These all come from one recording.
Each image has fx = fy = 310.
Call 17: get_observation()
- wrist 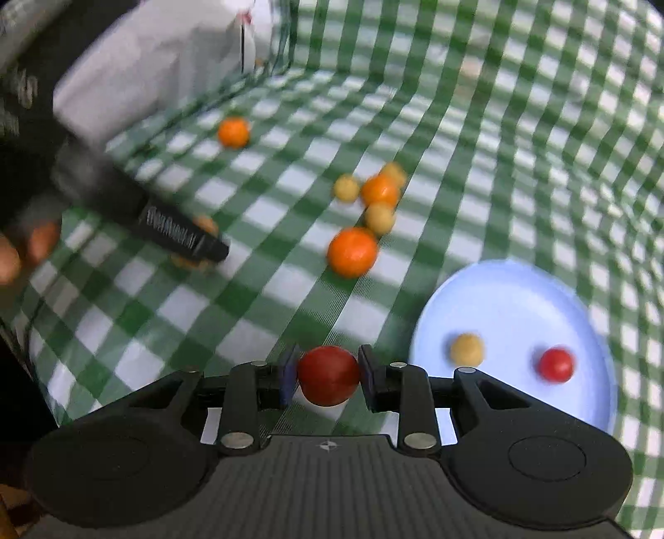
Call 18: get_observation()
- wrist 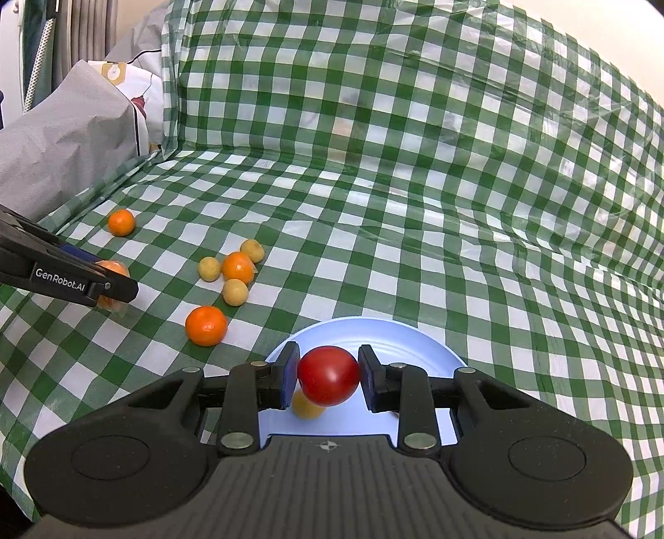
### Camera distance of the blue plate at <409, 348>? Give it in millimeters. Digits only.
286

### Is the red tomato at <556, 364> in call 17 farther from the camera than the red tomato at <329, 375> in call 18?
yes

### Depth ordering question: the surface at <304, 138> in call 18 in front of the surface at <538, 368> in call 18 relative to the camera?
no

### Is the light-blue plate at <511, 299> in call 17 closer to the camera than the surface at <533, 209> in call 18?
yes

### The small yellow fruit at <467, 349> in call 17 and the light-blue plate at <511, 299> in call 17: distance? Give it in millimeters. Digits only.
85

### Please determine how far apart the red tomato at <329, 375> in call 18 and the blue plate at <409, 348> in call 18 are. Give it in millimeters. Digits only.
179

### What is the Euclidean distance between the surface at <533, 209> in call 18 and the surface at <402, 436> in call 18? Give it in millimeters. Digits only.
606

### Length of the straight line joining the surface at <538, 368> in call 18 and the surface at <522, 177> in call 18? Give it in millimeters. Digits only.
362

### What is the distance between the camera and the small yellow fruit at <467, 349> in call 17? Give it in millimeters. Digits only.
196

